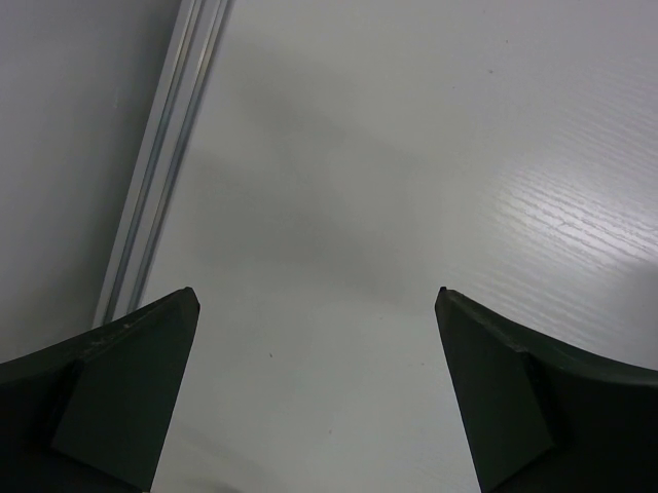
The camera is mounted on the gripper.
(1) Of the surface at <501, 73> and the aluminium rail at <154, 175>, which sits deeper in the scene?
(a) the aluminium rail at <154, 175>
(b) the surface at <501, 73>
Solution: (a) the aluminium rail at <154, 175>
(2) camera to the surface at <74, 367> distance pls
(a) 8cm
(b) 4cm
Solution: (a) 8cm
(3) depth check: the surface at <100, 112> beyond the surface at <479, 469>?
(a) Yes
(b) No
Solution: (a) Yes
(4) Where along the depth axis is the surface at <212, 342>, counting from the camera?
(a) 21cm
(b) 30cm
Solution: (b) 30cm
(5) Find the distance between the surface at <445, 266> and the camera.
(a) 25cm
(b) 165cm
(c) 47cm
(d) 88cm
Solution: (a) 25cm
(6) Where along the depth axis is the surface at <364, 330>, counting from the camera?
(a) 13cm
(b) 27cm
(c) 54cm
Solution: (b) 27cm
